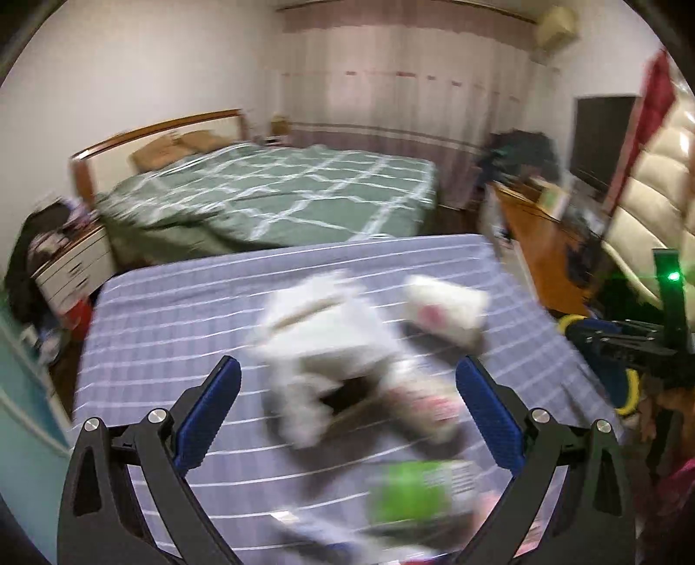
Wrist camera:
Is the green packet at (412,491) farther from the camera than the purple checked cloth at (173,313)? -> nope
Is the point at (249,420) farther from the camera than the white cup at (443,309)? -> nope
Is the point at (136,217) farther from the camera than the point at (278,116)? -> nope
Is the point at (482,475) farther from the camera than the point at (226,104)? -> nope
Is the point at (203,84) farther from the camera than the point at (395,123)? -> nope
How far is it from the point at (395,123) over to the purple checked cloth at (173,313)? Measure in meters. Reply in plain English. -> From the point at (395,123) to the purple checked cloth at (173,313) it is 2.972 meters.
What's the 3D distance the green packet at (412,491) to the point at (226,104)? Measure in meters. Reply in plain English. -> The actual distance between the green packet at (412,491) and the point at (226,104) is close to 3.218 meters.
